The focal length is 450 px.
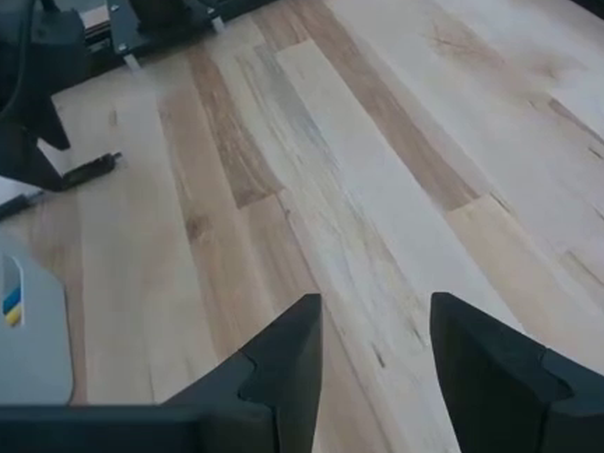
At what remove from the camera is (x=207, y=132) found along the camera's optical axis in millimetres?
429

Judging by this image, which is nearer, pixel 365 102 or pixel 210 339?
pixel 210 339

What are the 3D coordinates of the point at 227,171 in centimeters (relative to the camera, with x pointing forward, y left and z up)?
(39.0, 6.3, 4.7)

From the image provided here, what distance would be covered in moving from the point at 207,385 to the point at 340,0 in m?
0.527

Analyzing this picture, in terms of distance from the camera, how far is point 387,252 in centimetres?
30.3

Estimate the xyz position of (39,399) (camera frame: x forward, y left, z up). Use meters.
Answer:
(0.273, 0.153, -0.101)

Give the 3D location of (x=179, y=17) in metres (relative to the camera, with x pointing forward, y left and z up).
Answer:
(0.522, 0.137, 0.236)

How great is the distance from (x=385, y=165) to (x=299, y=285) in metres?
0.117

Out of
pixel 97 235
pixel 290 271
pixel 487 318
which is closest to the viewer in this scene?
pixel 487 318

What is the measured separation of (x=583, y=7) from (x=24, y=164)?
1.628ft

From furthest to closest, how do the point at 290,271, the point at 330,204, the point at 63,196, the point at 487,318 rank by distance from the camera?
the point at 63,196
the point at 330,204
the point at 290,271
the point at 487,318

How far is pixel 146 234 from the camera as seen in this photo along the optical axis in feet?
1.217

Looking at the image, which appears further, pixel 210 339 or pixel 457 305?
pixel 210 339

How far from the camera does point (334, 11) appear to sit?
0.497 meters

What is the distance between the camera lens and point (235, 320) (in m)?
0.303

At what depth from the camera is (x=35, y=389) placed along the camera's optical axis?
271mm

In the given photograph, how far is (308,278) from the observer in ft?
1.009

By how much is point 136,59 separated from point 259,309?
372mm

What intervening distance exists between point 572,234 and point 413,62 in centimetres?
22.0

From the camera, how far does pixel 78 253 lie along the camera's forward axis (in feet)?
1.239

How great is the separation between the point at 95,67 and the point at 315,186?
0.338 m

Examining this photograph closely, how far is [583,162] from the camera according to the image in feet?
0.998

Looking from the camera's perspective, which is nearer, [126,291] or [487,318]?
[487,318]
